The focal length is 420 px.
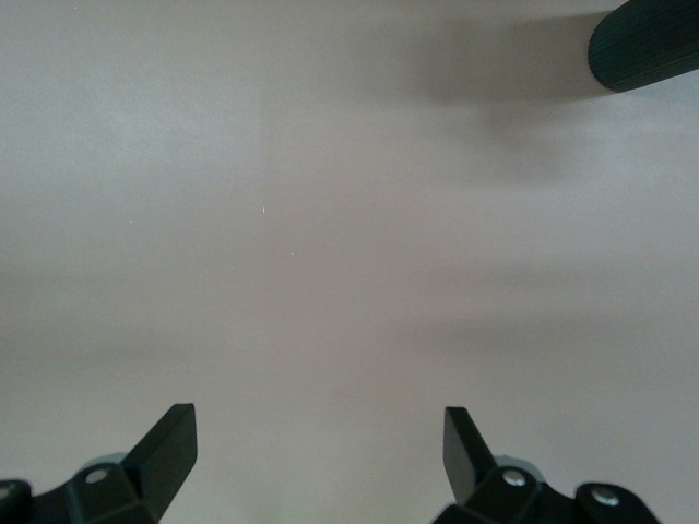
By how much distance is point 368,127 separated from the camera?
0.529 metres

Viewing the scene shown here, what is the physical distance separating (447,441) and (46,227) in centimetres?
60.3

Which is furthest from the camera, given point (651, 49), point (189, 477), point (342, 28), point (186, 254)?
point (189, 477)

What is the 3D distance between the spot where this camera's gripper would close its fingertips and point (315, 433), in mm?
484

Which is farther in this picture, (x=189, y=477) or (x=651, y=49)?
(x=189, y=477)

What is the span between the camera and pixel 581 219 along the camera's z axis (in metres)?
0.554

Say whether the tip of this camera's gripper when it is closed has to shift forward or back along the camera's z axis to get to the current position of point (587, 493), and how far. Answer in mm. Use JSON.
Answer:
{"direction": "back", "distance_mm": 66}

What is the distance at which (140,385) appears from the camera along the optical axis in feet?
1.941

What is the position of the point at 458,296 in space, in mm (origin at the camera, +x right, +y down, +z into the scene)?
(143, 44, 571)

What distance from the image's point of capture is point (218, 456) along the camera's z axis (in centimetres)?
61.4

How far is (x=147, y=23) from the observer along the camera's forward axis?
50.2 centimetres

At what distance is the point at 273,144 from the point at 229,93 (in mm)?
81

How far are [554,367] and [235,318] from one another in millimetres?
450

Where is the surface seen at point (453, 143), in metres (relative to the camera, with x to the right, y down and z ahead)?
(0.128, -0.152, 0.534)

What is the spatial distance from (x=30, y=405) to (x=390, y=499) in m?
0.539

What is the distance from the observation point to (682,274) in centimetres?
56.9

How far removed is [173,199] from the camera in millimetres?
542

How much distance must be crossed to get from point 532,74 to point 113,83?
0.517 meters

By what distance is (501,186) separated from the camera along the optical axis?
0.544m

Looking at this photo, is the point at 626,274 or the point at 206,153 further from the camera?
the point at 626,274

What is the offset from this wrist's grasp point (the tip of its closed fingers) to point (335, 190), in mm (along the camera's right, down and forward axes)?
(-10, -154, 379)

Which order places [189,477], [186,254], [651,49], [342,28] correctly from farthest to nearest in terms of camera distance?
[189,477], [186,254], [342,28], [651,49]

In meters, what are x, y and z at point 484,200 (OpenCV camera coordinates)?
(0.171, -0.082, 0.547)

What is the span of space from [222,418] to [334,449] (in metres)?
0.168

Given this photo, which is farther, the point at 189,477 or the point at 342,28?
the point at 189,477

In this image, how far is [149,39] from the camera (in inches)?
19.92

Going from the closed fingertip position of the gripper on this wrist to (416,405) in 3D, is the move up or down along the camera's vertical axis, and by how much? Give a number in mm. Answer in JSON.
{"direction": "down", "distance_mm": 143}
